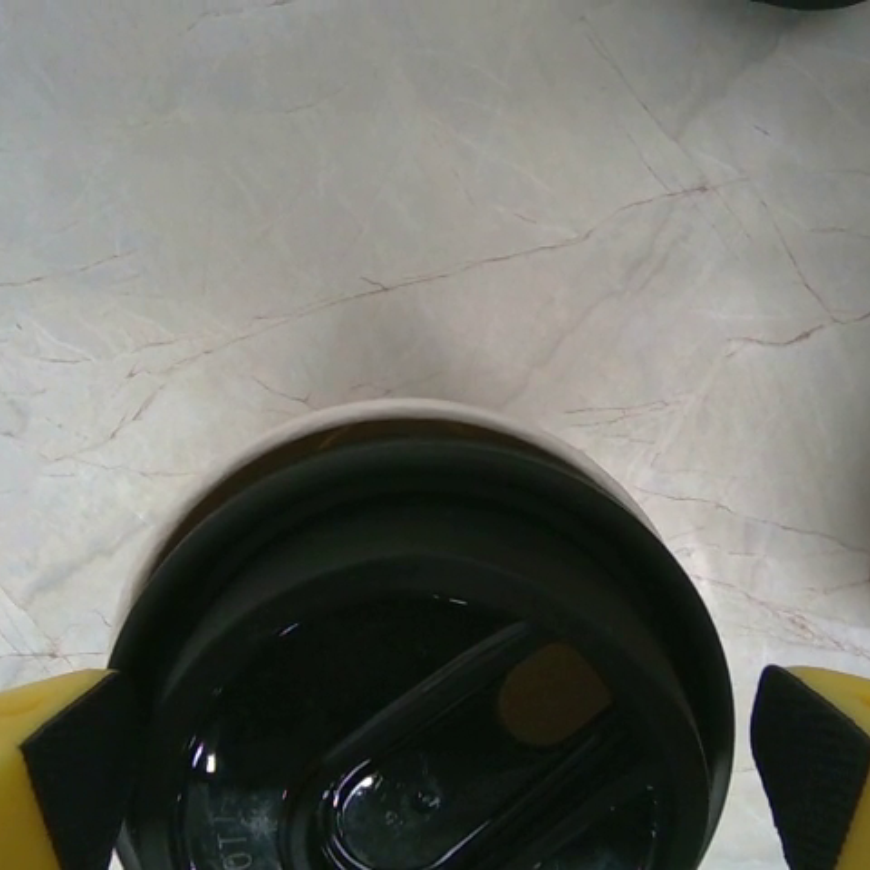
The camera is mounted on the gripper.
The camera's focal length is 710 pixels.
Query: The cup @ [414, 671] — how much sideways and how much up or down to line up (mm)?
Result: Left 4 mm, up 7 mm.
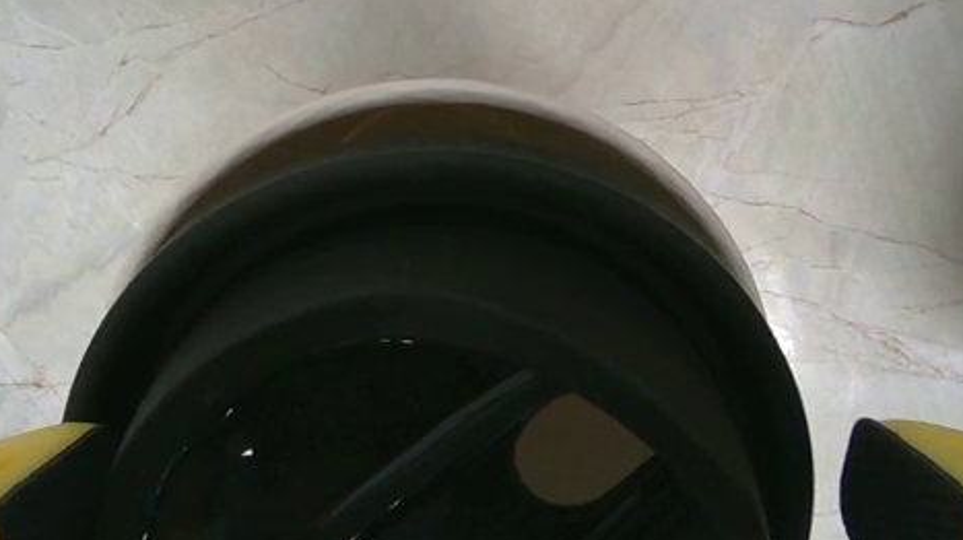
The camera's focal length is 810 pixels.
Query: The coffee cup @ [448, 446] — how much sideways and how much up or down to line up (mm)?
Result: Left 4 mm, up 11 mm.
